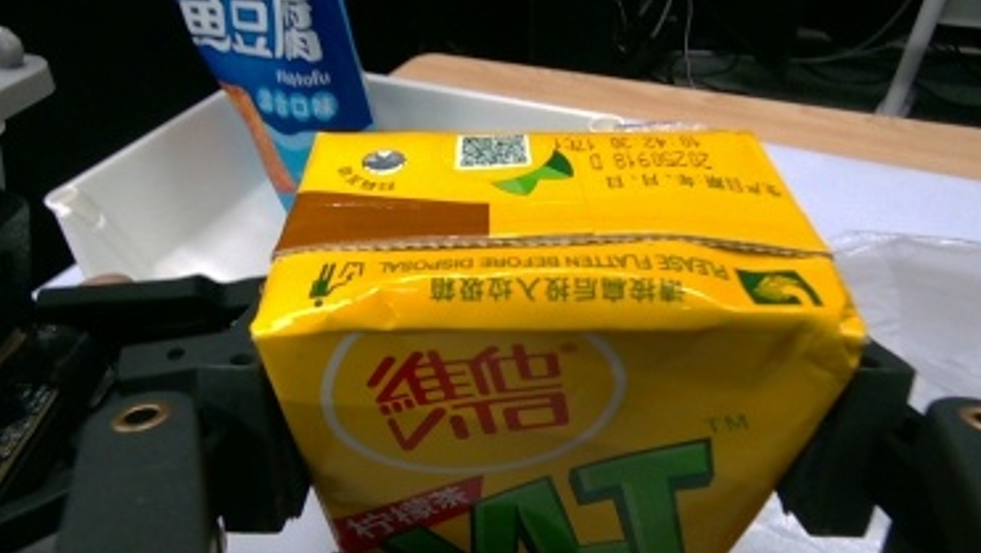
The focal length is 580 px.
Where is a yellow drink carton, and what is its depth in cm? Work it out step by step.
Location: (556, 326)
Endpoints: (265, 363), (855, 363)
Apparent span = 855 - 265 = 590 px
True span: about 6.5 cm
Depth = focal length * true span / apparent span = 580 * 6.5 / 590 = 6.4 cm
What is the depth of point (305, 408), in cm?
6.9
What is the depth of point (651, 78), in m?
1.774
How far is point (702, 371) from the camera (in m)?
0.063
